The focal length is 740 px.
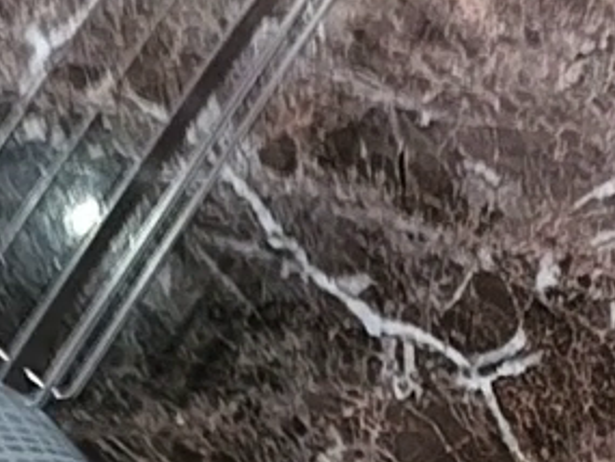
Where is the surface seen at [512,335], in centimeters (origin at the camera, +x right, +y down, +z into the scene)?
(7.8, 3.7, 27.1)

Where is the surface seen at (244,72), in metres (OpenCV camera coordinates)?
(-0.025, -0.067, 0.308)

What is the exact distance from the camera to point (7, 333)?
286 mm

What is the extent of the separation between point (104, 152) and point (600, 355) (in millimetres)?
216

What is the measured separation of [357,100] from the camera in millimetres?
301

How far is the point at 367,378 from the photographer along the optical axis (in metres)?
0.271

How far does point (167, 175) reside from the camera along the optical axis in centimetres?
29.8

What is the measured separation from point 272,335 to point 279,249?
0.033 m

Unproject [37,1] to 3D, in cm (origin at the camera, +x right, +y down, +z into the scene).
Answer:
(-12.4, -11.4, 32.9)

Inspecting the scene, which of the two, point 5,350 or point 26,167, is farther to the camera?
point 26,167

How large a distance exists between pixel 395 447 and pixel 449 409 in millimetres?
25

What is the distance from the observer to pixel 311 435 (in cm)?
26.7

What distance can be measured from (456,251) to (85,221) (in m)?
0.150

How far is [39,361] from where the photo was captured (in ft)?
0.924

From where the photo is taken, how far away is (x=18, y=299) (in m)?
0.289

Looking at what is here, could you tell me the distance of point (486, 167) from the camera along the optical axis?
0.289 metres

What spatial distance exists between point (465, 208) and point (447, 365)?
2.39 inches

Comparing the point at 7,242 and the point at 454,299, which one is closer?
the point at 454,299

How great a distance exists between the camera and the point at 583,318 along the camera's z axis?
271mm

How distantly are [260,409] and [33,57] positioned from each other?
0.190 m

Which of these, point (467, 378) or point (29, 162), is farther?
point (29, 162)
